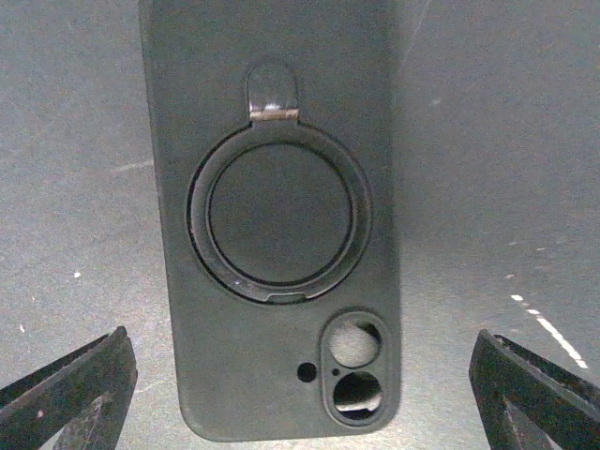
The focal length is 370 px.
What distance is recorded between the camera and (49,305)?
13.2 centimetres

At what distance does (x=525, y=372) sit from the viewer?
7.2 cm

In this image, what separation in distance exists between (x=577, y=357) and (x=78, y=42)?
8.25 inches

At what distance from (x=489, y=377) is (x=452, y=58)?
99 millimetres

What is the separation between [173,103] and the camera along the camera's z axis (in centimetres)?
11.1

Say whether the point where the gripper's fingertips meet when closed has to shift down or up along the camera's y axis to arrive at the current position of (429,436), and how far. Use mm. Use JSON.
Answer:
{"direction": "down", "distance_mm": 47}

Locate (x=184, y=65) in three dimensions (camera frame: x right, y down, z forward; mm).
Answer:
(-35, -49, 110)

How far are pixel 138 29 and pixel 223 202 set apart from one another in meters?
0.065

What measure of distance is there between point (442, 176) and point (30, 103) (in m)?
0.143

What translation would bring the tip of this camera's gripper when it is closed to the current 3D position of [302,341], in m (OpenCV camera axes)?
(0.000, 0.004, 0.023)

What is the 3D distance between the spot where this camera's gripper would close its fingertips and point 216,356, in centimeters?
3.8

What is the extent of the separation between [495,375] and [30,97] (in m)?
0.161

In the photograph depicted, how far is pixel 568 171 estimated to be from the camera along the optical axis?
0.127m

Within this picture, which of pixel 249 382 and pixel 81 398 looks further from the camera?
pixel 249 382

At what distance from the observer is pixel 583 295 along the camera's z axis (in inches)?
5.25

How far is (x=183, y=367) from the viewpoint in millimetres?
121

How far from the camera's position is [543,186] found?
12.8cm

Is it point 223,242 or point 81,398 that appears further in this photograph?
point 223,242

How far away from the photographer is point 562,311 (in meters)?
0.134

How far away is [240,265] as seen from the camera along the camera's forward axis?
117 mm

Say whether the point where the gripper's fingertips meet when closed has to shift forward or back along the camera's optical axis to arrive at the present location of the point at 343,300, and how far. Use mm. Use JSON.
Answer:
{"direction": "forward", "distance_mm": 22}

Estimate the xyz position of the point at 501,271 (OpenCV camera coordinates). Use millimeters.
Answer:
(72, 16, 132)

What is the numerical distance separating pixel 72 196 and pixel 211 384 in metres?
0.080

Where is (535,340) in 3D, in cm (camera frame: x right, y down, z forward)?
(8.7, 4.2, 13.6)
